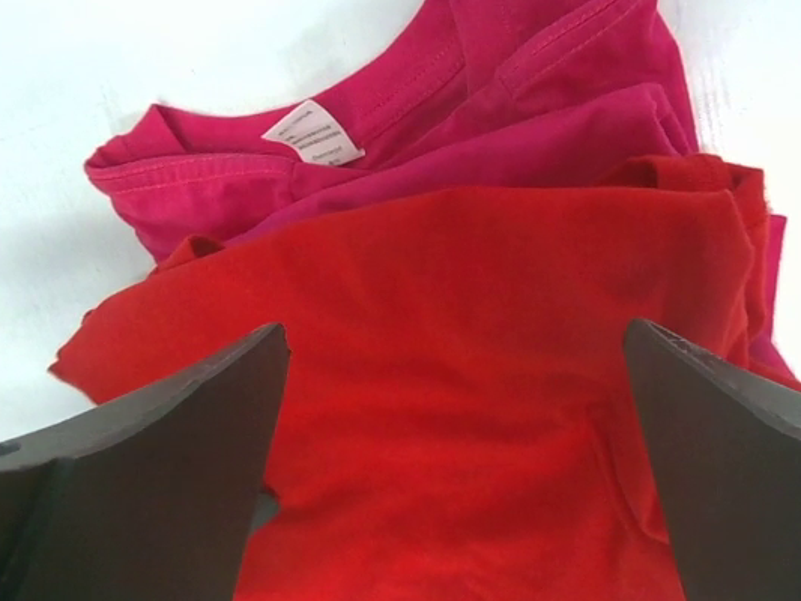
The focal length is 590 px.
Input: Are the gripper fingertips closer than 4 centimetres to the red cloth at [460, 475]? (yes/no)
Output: no
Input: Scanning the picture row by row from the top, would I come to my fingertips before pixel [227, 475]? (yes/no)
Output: yes
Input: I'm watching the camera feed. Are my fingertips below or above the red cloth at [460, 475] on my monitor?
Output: above
